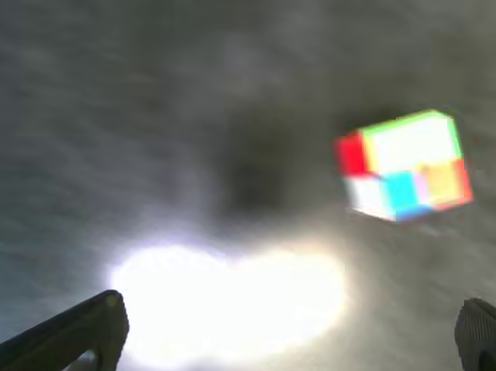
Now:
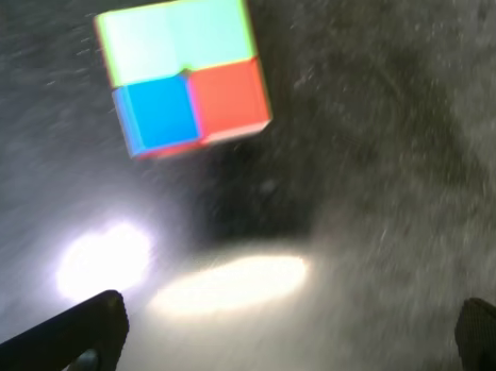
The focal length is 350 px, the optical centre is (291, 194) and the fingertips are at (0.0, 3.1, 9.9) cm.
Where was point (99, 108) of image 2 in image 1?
[333, 188]
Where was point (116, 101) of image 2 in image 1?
[347, 183]
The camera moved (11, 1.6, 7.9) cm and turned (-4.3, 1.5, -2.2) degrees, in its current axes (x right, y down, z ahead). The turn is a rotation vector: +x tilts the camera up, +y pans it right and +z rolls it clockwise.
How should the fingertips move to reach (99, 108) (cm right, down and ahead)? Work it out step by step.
Same point in image 1: (333, 188)
Lens distortion: small
With the camera's turn undone = (333, 188) rotated by (4.3, -1.5, 2.2) degrees = (325, 163)
Parallax in x = 325 - 99 = 226 px
Pixels from centre = 325 - 291 = 34 px
Depth = (focal length × move right - pixels from centre × move ahead) / parallax = (350 × 11 - 34 × 7.9) / 226 = (3850 - 268.6) / 226 = 3581.4 / 226 = 15.8 cm
Right of the camera = (x - centre x) × depth / focal length = (99 - 291) × 15.8 / 350 = -8.7 cm
Down from the camera = (y - centre y) × depth / focal length = (108 - 194) × 15.8 / 350 = -3.9 cm
From the fingertips = (right, down, depth) - fingertips = (-8.7, -3.9, 15.8) - (0.0, 3.1, 9.9) = (-8.7, -7.0, 5.9) cm
Between the fingers? no
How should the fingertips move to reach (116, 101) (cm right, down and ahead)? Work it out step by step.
Same point in image 1: (347, 183)
Lens distortion: small
With the camera's turn undone = (347, 183) rotated by (4.3, -1.5, 2.2) degrees = (339, 159)
Parallax in x = 339 - 116 = 223 px
Pixels from centre = 339 - 291 = 48 px
Depth = (focal length × move right - pixels from centre × move ahead) / parallax = (350 × 11 - 48 × 7.9) / 223 = (3850 - 379.2) / 223 = 3470.8 / 223 = 15.6 cm
Right of the camera = (x - centre x) × depth / focal length = (116 - 291) × 15.6 / 350 = -7.8 cm
Down from the camera = (y - centre y) × depth / focal length = (101 - 194) × 15.6 / 350 = -4.1 cm
From the fingertips = (right, down, depth) - fingertips = (-7.8, -4.1, 15.6) - (0.0, 3.1, 9.9) = (-7.8, -7.2, 5.7) cm
Between the fingers? no
